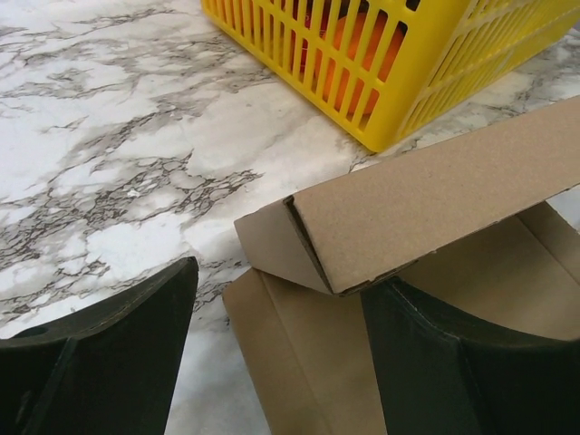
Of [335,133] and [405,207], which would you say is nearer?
[405,207]

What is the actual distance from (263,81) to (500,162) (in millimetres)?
264

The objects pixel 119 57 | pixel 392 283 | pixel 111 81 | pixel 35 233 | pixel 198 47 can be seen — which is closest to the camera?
pixel 392 283

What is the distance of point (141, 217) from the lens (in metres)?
0.23

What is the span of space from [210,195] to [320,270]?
169 mm

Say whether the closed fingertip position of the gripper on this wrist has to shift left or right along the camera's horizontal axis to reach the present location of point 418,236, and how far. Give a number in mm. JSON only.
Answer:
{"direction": "right", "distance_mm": 44}

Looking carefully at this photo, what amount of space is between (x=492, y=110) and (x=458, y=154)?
304mm

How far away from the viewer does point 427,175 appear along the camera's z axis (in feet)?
0.37

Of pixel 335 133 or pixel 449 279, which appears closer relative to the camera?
pixel 449 279

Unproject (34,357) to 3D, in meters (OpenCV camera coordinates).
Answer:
(-0.044, 0.023, 0.060)

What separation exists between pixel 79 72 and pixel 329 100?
0.22 meters

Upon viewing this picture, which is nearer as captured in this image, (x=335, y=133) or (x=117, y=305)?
(x=117, y=305)

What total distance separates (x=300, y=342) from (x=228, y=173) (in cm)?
13.4

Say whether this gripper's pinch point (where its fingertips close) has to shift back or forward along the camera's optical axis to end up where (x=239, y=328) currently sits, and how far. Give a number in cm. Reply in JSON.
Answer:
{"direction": "forward", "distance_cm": 5.2}

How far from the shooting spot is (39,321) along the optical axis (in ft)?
0.62

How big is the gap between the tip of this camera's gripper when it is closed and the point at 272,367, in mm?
75

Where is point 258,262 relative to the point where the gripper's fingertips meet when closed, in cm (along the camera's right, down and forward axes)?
(-1.2, 0.4, 4.6)

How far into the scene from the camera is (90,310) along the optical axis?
0.297 feet

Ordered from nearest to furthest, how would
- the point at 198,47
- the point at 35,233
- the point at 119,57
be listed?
the point at 35,233
the point at 119,57
the point at 198,47

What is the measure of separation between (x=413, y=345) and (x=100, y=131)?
0.27 meters

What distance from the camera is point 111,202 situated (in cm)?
23.8

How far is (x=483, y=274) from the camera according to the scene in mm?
241

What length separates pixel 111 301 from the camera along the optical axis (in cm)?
9.7

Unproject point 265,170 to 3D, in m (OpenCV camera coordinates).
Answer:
(-0.021, -0.039, 0.273)

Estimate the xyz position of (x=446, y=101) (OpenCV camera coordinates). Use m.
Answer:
(0.131, -0.103, 0.300)

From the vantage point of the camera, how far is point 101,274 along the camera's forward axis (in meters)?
0.21

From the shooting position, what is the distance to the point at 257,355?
0.20 meters
